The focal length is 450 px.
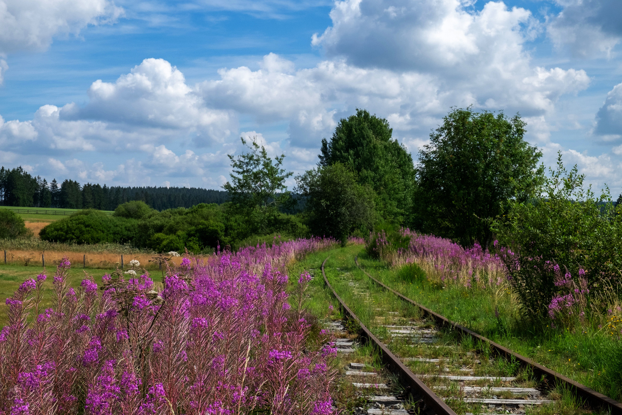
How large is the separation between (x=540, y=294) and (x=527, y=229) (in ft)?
3.64

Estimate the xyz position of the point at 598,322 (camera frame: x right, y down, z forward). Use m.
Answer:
(4.21, 1.68, 6.55)

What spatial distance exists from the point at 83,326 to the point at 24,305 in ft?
1.65

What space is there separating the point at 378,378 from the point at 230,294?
7.00 feet

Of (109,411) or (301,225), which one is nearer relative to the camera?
(109,411)

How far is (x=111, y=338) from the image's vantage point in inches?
139

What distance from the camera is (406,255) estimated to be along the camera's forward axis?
16.1 meters

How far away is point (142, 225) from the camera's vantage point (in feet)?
199

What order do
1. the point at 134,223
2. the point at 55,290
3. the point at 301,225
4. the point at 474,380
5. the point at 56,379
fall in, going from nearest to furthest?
the point at 56,379 → the point at 55,290 → the point at 474,380 → the point at 301,225 → the point at 134,223

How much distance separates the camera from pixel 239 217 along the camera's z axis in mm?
44500

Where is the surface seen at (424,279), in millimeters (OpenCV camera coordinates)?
(3129, 1979, 12297)

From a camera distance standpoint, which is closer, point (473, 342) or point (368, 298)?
point (473, 342)

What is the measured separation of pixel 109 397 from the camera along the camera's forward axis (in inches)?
94.0

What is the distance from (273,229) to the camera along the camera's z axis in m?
37.2

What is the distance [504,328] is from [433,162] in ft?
40.5

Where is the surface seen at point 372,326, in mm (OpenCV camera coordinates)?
(1031, 2007, 7531)

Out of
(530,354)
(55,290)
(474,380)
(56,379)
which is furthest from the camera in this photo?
(530,354)

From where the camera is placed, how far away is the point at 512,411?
165 inches

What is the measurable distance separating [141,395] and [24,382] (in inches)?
24.9

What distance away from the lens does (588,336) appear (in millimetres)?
6043

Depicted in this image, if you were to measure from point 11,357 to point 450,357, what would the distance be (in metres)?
4.94

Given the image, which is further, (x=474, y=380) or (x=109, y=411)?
(x=474, y=380)

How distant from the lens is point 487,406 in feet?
14.0
